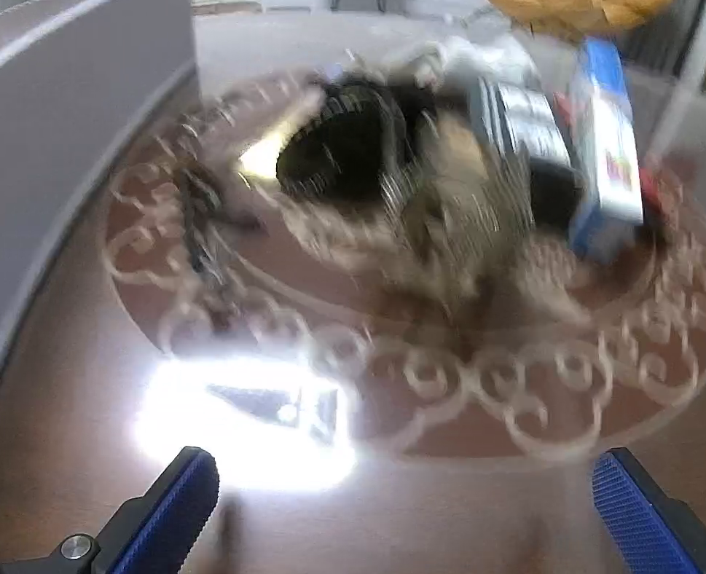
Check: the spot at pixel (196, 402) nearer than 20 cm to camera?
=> Yes
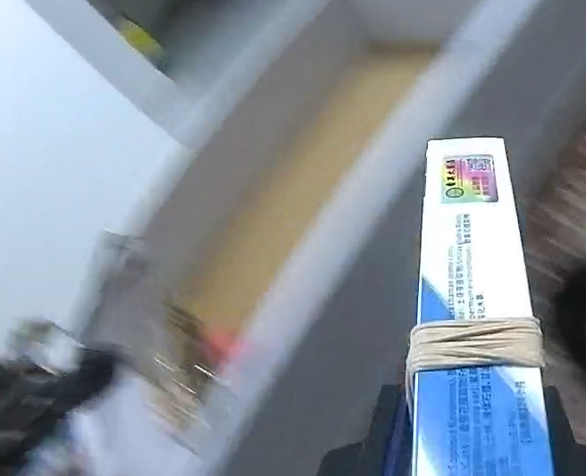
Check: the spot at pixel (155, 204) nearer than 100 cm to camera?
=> Yes
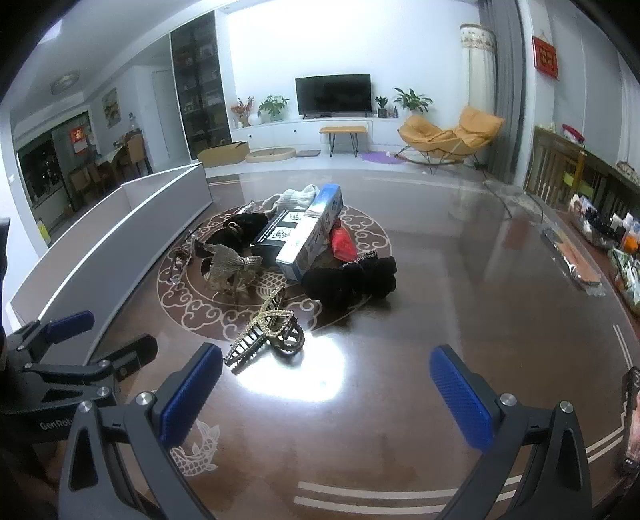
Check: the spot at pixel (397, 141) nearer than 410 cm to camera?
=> Yes
